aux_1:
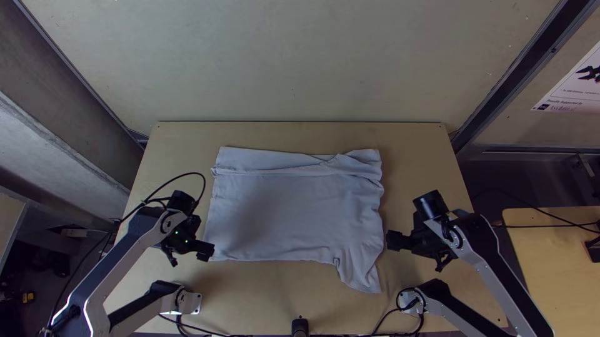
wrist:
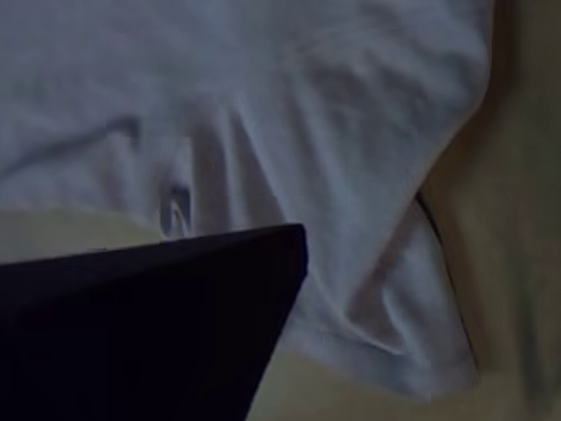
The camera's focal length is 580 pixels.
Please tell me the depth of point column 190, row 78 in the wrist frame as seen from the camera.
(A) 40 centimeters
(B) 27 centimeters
B
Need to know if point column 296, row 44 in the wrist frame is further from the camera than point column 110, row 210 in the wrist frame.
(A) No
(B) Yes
A
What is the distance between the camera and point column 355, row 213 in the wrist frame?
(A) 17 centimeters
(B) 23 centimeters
B
